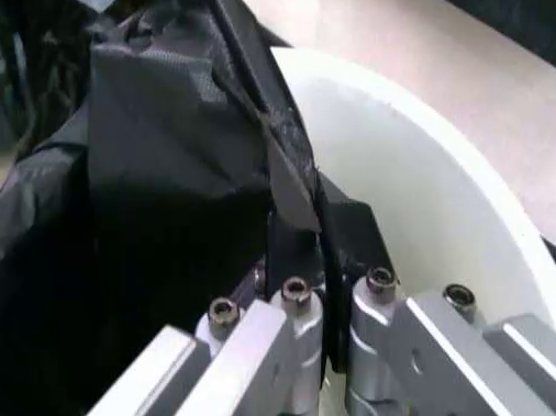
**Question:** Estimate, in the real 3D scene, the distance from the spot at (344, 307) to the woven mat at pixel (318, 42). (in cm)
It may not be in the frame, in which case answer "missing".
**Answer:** missing

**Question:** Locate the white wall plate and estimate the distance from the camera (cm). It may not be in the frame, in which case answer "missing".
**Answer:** missing

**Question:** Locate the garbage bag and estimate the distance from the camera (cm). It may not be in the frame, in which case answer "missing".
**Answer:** (146, 179), 14.1 centimetres

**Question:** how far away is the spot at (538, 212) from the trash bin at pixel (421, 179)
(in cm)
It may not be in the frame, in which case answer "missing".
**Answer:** roughly 31.4 centimetres

